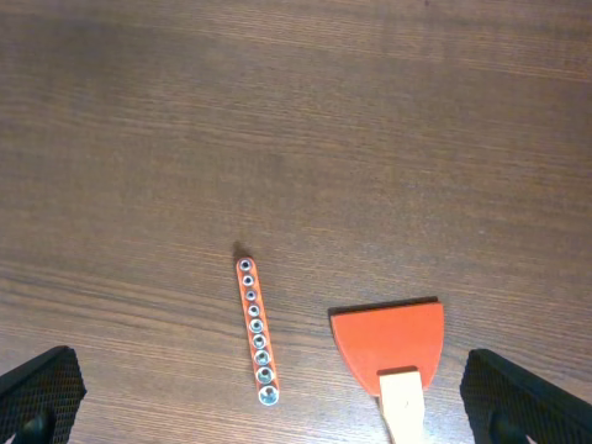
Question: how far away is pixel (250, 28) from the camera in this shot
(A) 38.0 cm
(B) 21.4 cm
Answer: (A) 38.0 cm

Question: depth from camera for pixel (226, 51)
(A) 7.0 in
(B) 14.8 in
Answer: (B) 14.8 in

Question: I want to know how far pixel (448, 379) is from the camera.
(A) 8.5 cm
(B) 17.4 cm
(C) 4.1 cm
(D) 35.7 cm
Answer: (D) 35.7 cm

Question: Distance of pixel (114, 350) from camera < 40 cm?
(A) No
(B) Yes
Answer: (B) Yes

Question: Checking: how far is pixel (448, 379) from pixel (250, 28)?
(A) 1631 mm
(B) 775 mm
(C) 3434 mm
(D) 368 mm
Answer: (D) 368 mm

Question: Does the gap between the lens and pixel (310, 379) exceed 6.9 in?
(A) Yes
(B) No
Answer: (A) Yes

